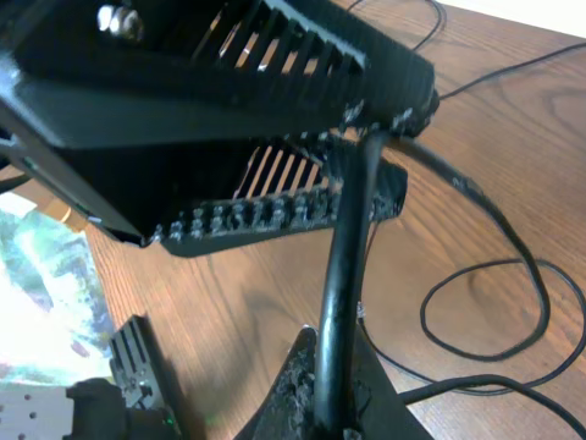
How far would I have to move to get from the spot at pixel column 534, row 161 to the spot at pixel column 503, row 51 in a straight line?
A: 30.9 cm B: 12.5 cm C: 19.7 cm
C: 19.7 cm
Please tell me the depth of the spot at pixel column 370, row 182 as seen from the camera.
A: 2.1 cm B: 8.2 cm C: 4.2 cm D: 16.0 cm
B: 8.2 cm
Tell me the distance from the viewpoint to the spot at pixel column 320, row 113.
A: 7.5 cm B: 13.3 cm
A: 7.5 cm
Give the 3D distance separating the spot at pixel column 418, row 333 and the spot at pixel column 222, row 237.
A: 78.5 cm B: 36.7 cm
B: 36.7 cm
